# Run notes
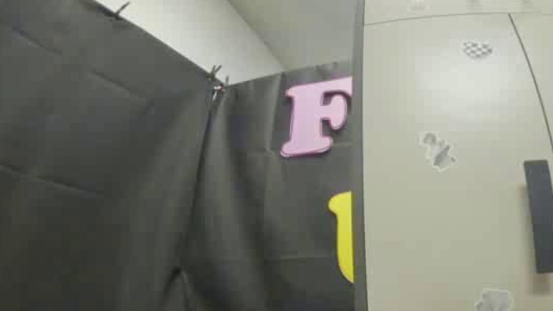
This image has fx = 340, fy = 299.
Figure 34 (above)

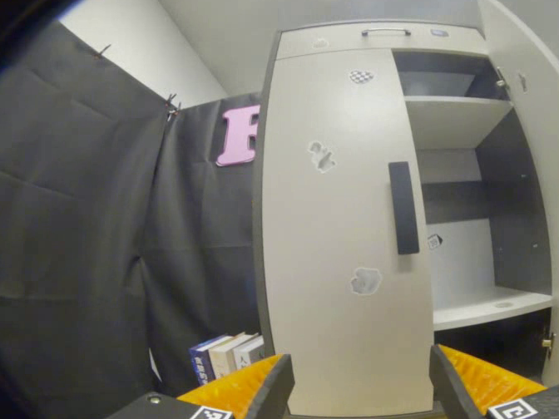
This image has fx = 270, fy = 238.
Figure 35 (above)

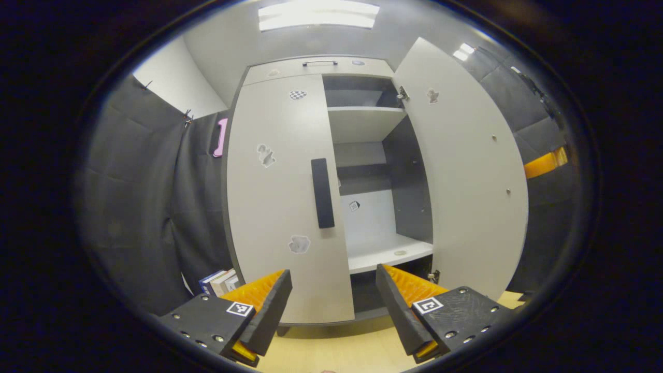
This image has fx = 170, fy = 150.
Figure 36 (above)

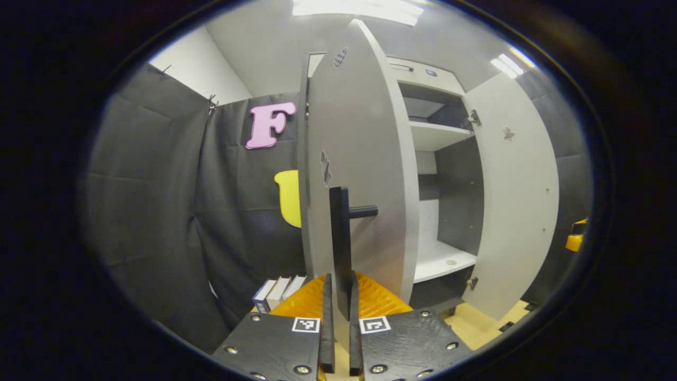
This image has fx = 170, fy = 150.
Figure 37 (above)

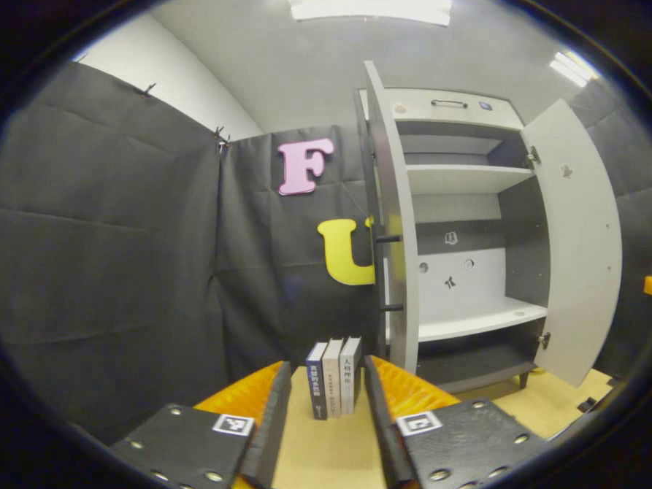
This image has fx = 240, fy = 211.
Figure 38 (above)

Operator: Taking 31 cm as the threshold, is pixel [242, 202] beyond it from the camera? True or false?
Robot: True
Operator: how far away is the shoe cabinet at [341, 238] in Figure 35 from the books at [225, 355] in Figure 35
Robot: 39.1 cm
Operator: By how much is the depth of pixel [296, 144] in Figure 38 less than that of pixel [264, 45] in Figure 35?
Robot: 81.6 cm
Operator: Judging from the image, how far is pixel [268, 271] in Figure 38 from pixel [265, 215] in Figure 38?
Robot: 17.6 cm
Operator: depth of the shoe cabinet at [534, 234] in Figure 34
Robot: 16.9 cm
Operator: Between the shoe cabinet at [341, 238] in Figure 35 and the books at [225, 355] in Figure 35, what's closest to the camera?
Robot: The shoe cabinet
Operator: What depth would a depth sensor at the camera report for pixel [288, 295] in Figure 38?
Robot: 60.6 cm
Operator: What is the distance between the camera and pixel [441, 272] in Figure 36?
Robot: 33.2 cm
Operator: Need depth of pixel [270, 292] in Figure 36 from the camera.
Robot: 9.2 cm
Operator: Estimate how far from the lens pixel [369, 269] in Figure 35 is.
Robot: 36.7 cm
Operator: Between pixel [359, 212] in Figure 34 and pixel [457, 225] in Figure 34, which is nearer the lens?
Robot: Pixel [457, 225] in Figure 34
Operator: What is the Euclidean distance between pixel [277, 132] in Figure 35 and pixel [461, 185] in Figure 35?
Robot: 55.9 cm
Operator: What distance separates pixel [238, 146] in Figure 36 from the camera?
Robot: 34.7 cm
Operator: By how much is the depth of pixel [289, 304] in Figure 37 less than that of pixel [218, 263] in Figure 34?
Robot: 73.4 cm
